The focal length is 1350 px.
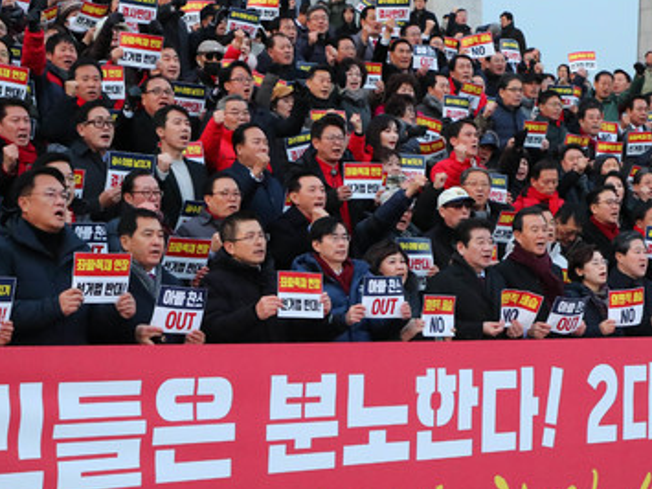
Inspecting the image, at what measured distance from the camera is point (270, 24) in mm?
14553

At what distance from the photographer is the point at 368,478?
566cm

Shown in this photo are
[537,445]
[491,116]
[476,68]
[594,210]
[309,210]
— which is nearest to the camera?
[537,445]

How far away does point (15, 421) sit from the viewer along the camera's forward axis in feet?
15.6

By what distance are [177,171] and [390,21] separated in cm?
653

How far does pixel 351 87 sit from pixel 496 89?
3290mm

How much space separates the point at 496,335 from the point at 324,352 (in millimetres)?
1590

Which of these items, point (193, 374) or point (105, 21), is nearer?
point (193, 374)

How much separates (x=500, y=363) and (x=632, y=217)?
5.49m

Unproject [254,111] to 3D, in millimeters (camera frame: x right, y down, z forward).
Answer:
(-545, -1016, 10343)

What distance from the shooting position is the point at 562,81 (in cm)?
1825

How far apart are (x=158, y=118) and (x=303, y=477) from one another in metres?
3.74

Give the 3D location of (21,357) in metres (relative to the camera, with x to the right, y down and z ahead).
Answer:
(-1.06, 0.39, 4.77)

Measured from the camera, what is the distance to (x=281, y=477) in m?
5.38

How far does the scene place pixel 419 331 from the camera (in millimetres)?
6703

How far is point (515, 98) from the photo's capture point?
40.7 feet

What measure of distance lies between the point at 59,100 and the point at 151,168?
5.56ft

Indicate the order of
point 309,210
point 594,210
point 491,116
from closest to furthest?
point 309,210 < point 594,210 < point 491,116

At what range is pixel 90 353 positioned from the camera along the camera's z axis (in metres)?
4.96

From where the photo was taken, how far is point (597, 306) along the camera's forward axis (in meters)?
7.63

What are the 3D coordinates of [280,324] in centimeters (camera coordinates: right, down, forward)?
(-22, 38, 649)

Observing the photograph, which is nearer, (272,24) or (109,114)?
(109,114)

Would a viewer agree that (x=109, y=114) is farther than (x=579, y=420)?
Yes
